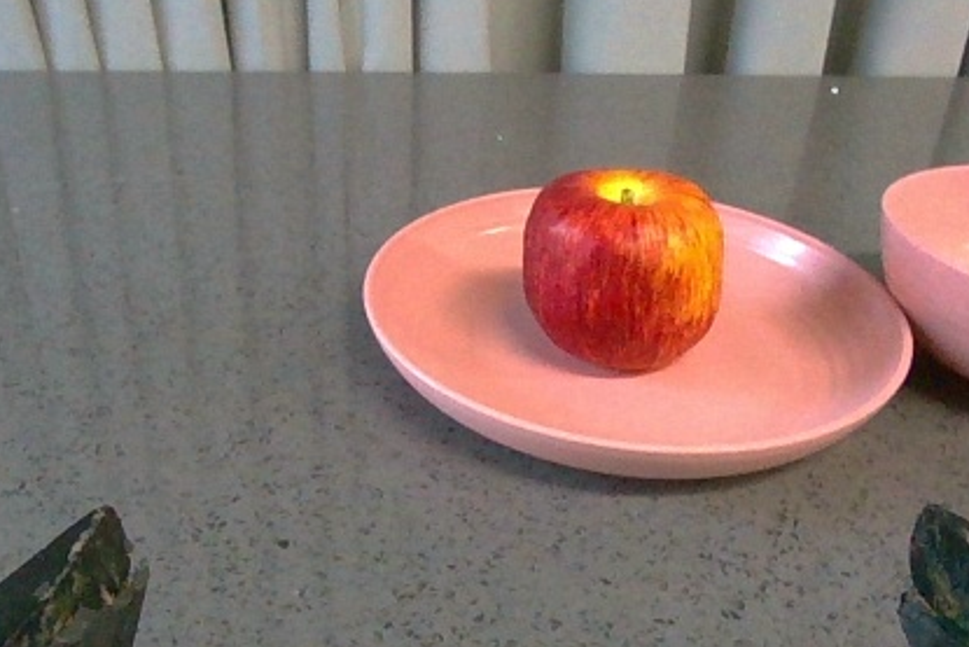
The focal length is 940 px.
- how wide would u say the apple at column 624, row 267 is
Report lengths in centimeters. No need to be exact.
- 7 cm
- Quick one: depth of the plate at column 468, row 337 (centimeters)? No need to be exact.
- 35 cm
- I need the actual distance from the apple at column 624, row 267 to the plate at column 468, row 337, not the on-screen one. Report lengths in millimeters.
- 77 mm
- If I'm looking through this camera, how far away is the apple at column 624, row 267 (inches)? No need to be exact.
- 12 in
